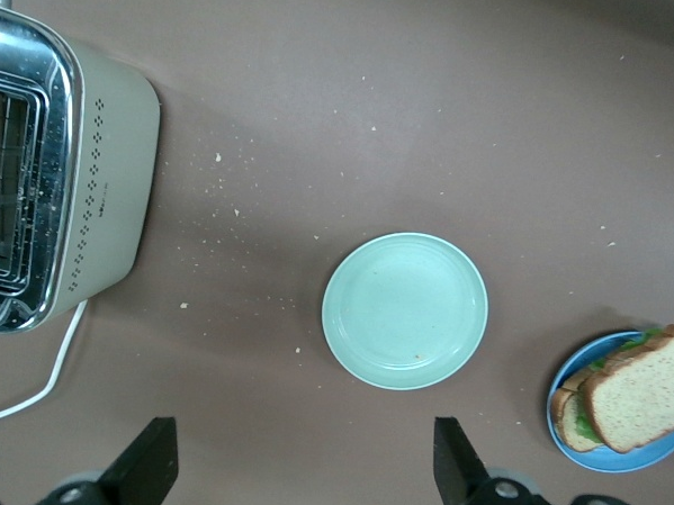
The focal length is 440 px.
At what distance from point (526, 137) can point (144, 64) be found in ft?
1.441

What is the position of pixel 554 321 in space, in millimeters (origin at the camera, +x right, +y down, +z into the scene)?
(277, 88, 553)

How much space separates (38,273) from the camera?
342 millimetres

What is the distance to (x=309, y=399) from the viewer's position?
0.567 metres

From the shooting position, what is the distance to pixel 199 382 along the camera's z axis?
1.834 feet

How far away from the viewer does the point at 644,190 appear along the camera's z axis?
52.2 cm

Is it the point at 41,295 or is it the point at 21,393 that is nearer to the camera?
the point at 41,295

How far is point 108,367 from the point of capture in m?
0.552

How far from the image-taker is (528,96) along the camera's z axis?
498mm

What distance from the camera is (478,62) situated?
1.607ft

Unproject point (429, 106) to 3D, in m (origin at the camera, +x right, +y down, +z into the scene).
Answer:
(0.105, -0.166, 0.498)

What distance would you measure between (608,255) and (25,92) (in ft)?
2.018

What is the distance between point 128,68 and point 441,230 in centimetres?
38.7

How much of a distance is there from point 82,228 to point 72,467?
0.406 m

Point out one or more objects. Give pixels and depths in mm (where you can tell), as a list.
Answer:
- blue plate (618, 460)
- sandwich (636, 388): 487 mm

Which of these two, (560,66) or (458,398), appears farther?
(458,398)

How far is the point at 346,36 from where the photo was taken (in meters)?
0.481

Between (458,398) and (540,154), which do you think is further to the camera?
(458,398)
